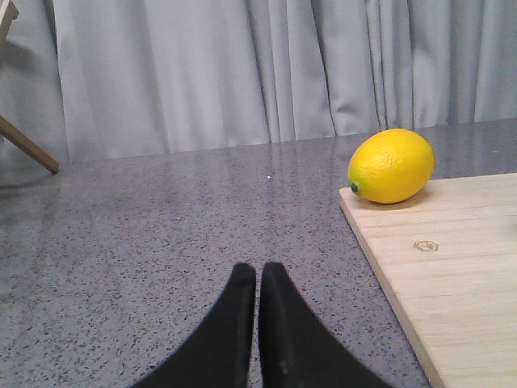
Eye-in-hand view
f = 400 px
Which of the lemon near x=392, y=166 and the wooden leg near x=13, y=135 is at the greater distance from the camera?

The wooden leg

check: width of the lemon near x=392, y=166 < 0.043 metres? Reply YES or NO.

NO

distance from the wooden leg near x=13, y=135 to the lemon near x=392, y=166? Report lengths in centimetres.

About 53.0 centimetres

